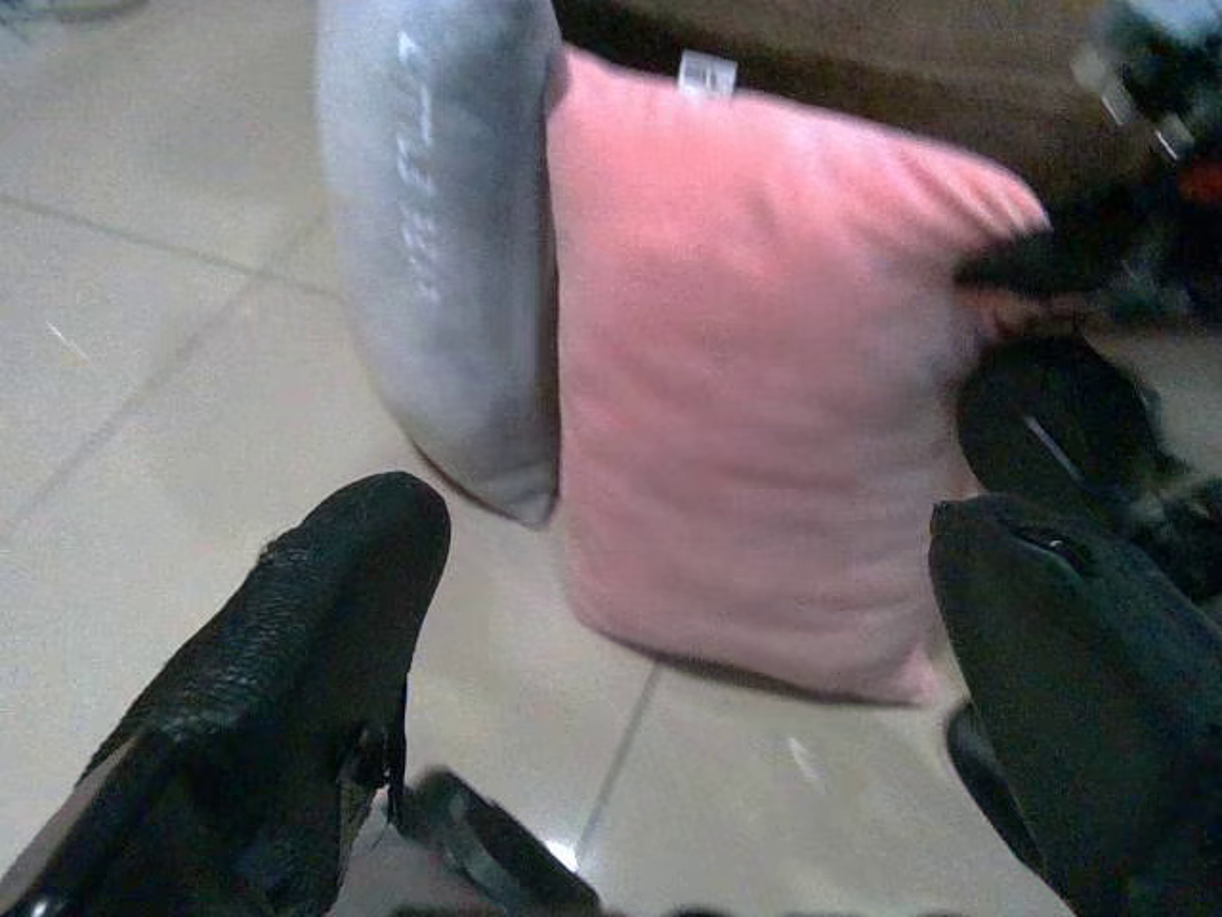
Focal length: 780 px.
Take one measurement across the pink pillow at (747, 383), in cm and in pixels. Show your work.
Physical size ≈ 22.4 cm
Edges: (559, 340), (954, 430)
Apparent size = √((954 − 559)² + (430 − 340)²) = 405 px
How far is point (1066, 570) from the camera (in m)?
0.076
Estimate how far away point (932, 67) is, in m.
0.358
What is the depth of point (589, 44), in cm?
44.8
